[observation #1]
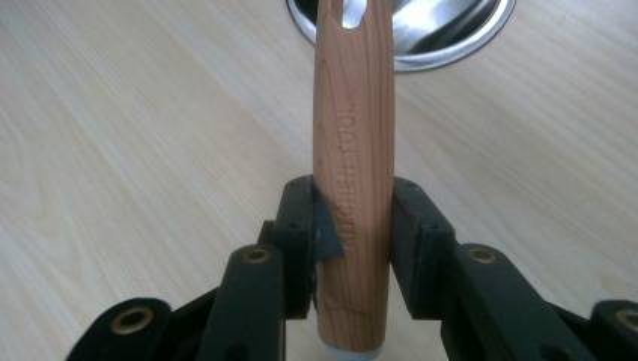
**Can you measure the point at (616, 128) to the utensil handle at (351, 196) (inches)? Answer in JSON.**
{"result_in": 6.9}

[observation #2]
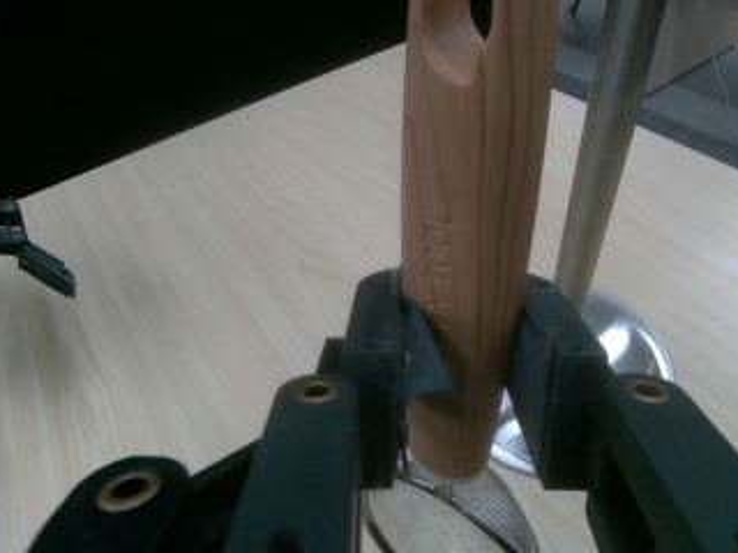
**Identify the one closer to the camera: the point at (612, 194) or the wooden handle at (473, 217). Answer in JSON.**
{"result": "wooden handle at (473, 217)"}

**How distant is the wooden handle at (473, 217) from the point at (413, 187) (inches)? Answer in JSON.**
{"result_in": 0.4}

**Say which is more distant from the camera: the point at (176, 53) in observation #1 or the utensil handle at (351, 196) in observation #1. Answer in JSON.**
{"result": "point at (176, 53) in observation #1"}

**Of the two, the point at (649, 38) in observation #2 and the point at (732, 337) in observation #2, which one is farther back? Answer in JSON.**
{"result": "point at (732, 337) in observation #2"}

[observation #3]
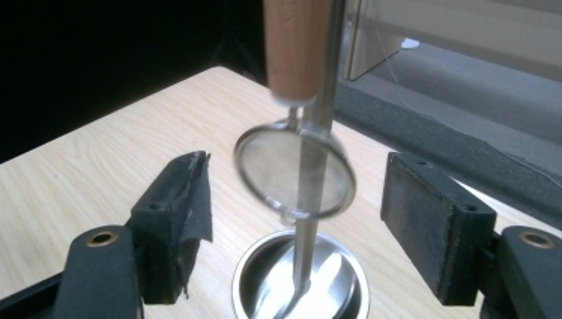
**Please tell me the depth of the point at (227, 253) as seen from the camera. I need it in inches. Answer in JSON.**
{"result_in": 15.3}

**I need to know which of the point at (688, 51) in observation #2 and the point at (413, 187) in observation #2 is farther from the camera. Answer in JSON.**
{"result": "point at (688, 51) in observation #2"}

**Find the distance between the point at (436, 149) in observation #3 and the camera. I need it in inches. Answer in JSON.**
{"result_in": 62.4}

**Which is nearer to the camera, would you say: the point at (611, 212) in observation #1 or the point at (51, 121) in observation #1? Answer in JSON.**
{"result": "point at (611, 212) in observation #1"}

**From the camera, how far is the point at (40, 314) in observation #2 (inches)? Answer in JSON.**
{"result_in": 16.2}

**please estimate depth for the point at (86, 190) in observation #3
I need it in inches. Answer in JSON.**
{"result_in": 17.9}

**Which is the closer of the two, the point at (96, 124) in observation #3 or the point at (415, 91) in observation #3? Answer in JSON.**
{"result": "point at (96, 124) in observation #3"}

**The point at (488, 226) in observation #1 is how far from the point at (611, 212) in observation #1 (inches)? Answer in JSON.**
{"result_in": 2.4}

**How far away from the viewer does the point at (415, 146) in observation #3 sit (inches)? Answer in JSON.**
{"result_in": 63.0}

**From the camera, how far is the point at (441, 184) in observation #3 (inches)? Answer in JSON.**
{"result_in": 3.2}

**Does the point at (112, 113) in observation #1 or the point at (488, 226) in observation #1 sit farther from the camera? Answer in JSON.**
{"result": "point at (112, 113) in observation #1"}

